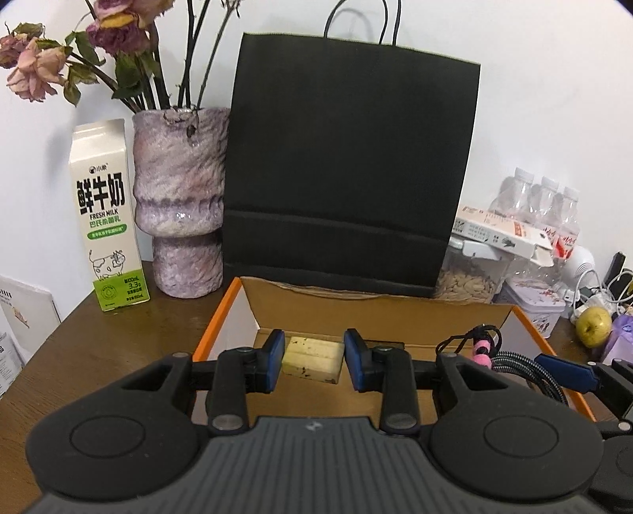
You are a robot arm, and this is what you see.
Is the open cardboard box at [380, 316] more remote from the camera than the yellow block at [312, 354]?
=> yes
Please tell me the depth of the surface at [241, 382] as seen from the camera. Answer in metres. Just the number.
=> 0.079
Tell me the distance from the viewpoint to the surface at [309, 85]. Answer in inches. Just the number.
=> 10.1
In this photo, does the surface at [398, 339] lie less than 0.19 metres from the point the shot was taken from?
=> no
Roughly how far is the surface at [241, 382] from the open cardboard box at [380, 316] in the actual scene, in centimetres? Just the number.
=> 25.2
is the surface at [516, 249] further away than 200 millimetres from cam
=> yes
